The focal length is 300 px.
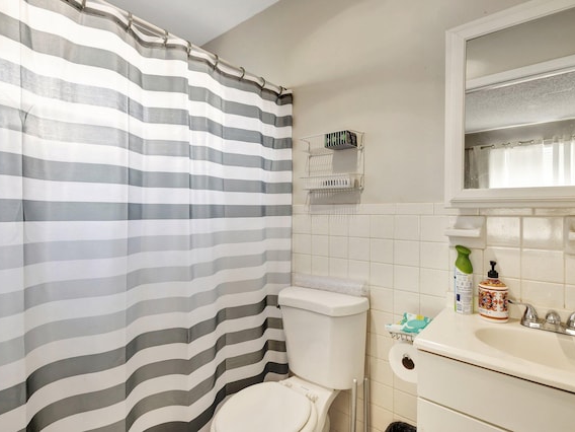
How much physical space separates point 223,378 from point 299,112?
4.86 ft

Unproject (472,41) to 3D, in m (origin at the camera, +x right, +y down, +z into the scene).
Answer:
(0.67, -0.64, 1.13)

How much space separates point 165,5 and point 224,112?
97 cm

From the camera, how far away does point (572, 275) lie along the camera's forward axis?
3.41 ft

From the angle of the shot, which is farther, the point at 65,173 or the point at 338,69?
the point at 338,69

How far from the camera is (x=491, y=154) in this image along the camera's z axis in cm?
110

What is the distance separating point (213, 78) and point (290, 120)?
1.71 ft

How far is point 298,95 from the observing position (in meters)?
1.77

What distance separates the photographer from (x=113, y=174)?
41.1 inches

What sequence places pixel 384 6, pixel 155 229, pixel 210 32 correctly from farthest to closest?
pixel 210 32 > pixel 384 6 > pixel 155 229

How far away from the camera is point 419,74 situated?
53.2 inches

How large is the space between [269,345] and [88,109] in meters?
1.41

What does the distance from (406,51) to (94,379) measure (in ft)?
5.93

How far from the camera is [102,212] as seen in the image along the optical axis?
102cm

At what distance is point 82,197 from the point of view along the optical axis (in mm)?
985

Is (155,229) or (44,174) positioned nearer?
(44,174)

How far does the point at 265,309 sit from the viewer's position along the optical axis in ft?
5.47

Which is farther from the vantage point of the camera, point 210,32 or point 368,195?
point 210,32

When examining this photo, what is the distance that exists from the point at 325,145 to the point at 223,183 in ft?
1.80

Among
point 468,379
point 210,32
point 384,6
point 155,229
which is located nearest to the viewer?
point 468,379

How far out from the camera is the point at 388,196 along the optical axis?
1.44m

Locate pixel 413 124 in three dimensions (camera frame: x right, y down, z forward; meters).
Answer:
(0.56, -0.41, 1.36)

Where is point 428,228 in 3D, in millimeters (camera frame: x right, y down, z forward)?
(605, 55, 1320)
